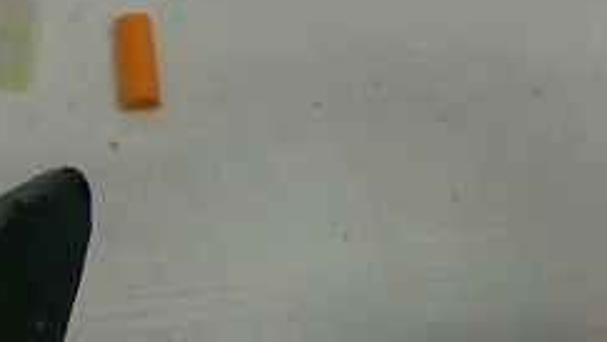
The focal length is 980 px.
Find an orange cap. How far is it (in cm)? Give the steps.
Position in the image: (131, 33)
Endpoints: (130, 13), (141, 107)
Apparent span = √((141 − 130)² + (107 − 13)²) = 95 px
Physical span ≈ 3.2 cm
Depth = focal length × physical span ÷ apparent span = 980 × 3.2 ÷ 95 = 33.0 cm
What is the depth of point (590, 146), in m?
0.39
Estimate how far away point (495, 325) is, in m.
0.34
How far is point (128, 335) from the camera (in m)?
0.29
